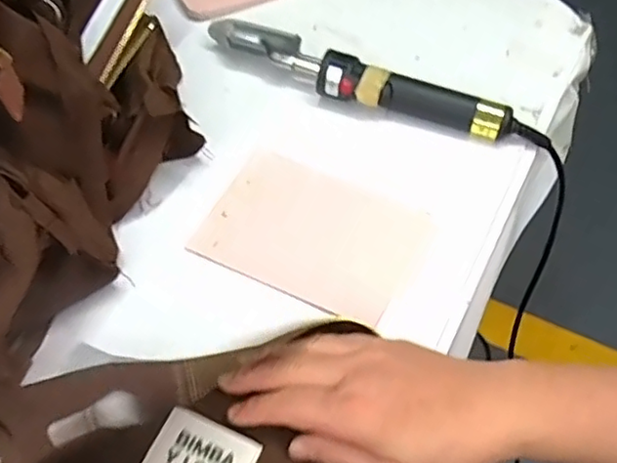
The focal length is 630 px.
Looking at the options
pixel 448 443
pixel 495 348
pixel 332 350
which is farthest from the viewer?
pixel 495 348

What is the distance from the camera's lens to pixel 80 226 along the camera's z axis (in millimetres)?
413

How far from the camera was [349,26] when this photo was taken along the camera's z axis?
587mm

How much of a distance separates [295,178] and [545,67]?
254 millimetres

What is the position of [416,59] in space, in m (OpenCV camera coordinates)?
(0.099, -0.157, 0.566)

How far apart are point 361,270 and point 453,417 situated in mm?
185

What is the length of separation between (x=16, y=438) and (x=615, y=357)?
116.1 centimetres

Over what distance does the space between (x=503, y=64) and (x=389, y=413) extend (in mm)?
355

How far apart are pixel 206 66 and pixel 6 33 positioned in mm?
183

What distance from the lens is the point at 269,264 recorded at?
48.1cm

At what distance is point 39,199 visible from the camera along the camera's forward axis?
1.287 ft

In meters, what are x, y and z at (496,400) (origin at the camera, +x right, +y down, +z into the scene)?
(0.102, 0.092, 0.338)

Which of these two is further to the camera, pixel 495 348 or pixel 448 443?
pixel 495 348

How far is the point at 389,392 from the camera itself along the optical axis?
0.343 m

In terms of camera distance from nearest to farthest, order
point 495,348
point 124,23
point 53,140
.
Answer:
point 53,140 → point 124,23 → point 495,348

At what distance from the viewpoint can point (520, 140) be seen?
49.8 centimetres

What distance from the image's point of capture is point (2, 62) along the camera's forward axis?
37.4cm

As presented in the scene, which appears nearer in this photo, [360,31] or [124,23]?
[124,23]

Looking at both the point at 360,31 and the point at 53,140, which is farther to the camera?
the point at 360,31

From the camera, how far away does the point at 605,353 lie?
119.8cm

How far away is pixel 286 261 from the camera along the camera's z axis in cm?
48.7

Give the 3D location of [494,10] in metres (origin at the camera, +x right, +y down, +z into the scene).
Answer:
(0.177, -0.210, 0.582)

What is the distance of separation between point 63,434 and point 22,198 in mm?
154
